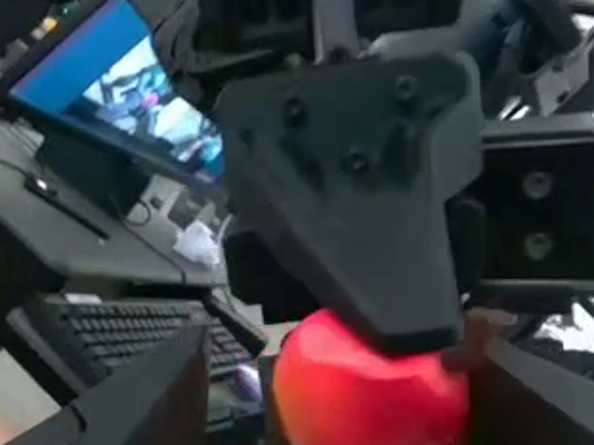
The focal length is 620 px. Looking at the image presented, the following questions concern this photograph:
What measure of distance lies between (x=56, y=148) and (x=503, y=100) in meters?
0.872

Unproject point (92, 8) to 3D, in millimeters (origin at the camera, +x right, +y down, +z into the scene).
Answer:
(-228, -237, 687)

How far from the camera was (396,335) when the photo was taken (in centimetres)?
8.9

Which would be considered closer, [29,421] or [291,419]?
[291,419]

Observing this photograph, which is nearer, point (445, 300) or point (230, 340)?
point (445, 300)

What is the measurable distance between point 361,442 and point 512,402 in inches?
0.95

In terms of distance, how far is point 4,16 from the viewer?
0.418 metres

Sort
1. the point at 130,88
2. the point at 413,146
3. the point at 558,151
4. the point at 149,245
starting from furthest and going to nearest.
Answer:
the point at 149,245, the point at 130,88, the point at 558,151, the point at 413,146

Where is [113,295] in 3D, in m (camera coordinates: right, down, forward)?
(-0.250, 0.099, 0.832)

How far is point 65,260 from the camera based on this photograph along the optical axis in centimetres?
73.8

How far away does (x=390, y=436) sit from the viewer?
0.095m

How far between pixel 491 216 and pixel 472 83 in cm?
6.0

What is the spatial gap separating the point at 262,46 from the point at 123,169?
0.875 meters

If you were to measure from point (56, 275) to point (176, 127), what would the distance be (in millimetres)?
374

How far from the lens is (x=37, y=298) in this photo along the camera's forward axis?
2.273 feet

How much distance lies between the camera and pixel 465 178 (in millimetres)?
143

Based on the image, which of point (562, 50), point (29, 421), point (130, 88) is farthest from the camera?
point (130, 88)

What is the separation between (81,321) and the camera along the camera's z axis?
70.1 centimetres

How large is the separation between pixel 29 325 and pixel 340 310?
680 millimetres

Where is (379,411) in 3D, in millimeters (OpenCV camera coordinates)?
(13, 29, 95)

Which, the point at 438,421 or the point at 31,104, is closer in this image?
the point at 438,421

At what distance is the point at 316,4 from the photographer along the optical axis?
148mm

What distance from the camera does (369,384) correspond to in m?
0.095
